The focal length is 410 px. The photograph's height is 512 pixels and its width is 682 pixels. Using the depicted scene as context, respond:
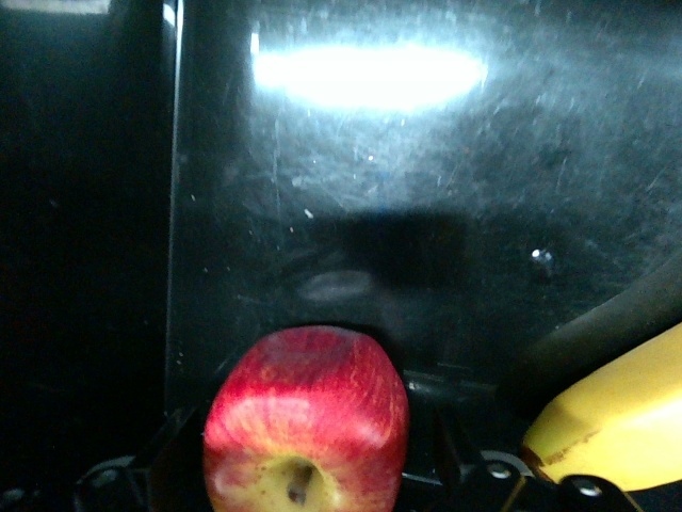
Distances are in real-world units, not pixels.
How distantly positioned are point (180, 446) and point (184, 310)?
6.3cm

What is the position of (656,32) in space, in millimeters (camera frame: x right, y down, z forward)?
(102, -75, 135)

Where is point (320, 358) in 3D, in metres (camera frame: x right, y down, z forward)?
(-0.008, 0.032, 0.134)

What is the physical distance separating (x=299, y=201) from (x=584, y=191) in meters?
0.106

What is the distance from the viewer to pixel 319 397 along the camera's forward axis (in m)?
0.121

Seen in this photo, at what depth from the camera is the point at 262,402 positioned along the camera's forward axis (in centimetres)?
12.0

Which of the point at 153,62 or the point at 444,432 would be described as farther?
the point at 153,62

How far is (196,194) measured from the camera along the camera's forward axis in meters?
0.168

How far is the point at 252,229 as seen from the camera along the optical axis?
169 mm

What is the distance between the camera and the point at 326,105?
0.153 m

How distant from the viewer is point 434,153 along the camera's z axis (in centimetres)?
15.3

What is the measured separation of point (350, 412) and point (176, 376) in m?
0.106

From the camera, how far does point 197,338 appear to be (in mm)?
184

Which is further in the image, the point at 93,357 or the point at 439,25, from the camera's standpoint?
the point at 93,357

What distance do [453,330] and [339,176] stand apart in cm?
7.7

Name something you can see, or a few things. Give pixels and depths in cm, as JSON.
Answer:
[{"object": "banana", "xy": [618, 417], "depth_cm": 14.0}, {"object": "red apple", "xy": [307, 421], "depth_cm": 11.7}]

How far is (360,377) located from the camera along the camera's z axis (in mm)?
130
